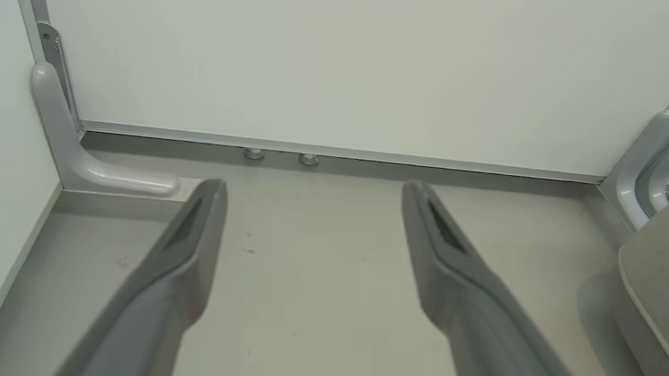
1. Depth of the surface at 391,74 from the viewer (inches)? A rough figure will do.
The depth of the surface at 391,74 is 25 inches.
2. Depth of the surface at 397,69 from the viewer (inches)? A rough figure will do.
The depth of the surface at 397,69 is 25 inches.
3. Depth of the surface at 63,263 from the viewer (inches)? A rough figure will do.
The depth of the surface at 63,263 is 22 inches.
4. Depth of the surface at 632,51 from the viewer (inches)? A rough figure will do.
The depth of the surface at 632,51 is 26 inches.
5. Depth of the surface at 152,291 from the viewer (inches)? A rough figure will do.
The depth of the surface at 152,291 is 3 inches.
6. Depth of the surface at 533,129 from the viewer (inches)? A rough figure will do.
The depth of the surface at 533,129 is 29 inches.
